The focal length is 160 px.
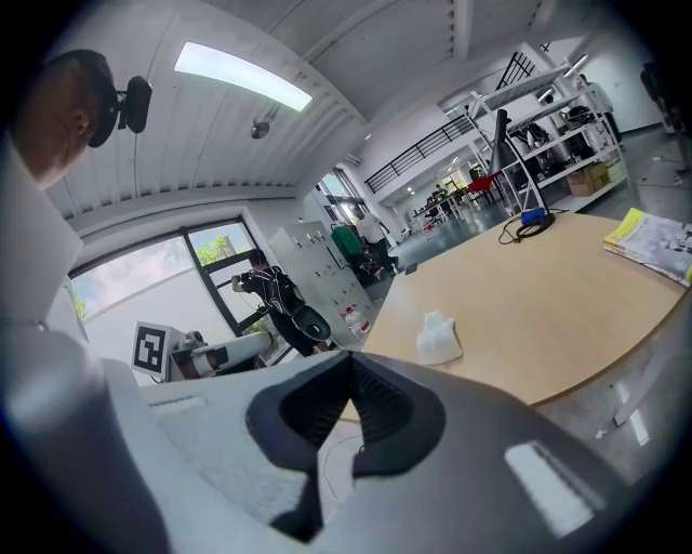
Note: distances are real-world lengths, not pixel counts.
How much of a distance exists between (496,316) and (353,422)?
1.416 feet

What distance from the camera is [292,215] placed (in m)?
2.807

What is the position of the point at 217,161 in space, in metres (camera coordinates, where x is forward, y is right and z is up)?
(1.369, -1.568, 1.283)

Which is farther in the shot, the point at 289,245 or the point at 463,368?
the point at 289,245

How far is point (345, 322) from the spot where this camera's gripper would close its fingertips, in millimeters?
2011

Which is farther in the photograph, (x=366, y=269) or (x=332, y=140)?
(x=366, y=269)

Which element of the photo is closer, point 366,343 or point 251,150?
point 366,343

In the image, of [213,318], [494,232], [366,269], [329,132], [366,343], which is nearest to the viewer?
[366,343]

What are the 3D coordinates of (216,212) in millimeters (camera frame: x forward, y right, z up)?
(1779, -1843, 805)

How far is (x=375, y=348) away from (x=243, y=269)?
7.298 ft

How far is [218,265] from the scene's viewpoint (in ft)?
5.812

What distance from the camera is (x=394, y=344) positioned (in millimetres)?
490

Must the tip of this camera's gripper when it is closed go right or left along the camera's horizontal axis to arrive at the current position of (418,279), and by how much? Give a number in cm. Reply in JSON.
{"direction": "right", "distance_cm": 36.5}

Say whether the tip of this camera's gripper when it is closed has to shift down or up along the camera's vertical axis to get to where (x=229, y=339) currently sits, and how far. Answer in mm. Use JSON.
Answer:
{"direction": "down", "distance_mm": 732}

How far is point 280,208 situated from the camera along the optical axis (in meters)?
2.651

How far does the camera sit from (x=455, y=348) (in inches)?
11.83

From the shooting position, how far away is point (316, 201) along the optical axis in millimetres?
3583

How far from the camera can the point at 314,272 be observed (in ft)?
6.632

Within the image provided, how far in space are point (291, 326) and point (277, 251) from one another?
1.049 metres

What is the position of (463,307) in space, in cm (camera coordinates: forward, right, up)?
(44.3, 33.9, -11.0)

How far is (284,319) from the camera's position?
161.4 cm

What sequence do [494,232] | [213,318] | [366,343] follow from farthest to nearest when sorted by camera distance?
[213,318]
[494,232]
[366,343]

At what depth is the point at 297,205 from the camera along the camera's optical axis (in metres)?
3.036

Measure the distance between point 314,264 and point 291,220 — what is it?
1.204 meters

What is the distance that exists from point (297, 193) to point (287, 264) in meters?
1.763

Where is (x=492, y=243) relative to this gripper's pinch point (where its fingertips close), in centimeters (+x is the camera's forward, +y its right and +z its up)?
(54.2, 68.4, 18.9)

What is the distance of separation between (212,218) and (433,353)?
2751mm
